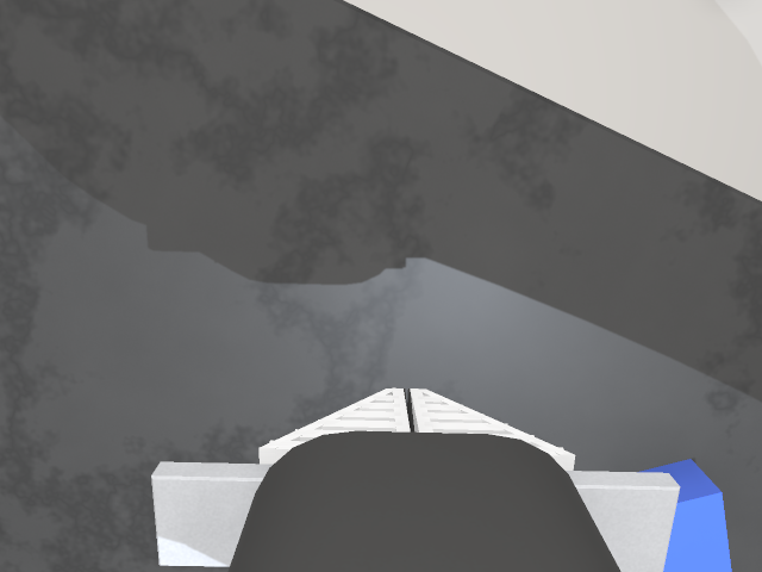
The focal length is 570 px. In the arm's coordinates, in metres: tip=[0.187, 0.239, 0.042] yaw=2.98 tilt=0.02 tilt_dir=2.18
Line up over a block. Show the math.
Block: pixel (697, 522)
Where the gripper would land: (394, 297)
Offset right in the image: about 0.155 m
Offset up in the image: about -0.106 m
Image right, in the arm's axes = (cos(yaw), sin(yaw)) = (cos(2.98), sin(2.98)) = (-0.987, 0.161)
Image up, in the arm's axes = (-sin(yaw), cos(yaw)) = (-0.161, -0.987)
Move = offset right * image right + offset up * image up = 0.155 * (-0.987, 0.161) + (-0.106) * (-0.161, -0.987) = (-0.136, 0.130) m
New position = tip + move = (0.187, 0.239) + (-0.136, 0.130) = (0.051, 0.369) m
Distance to move = sqrt((-0.136)^2 + 0.130^2) = 0.188 m
Lined up before the move (within 0.02 m)? 0.188 >= 0.02, so no
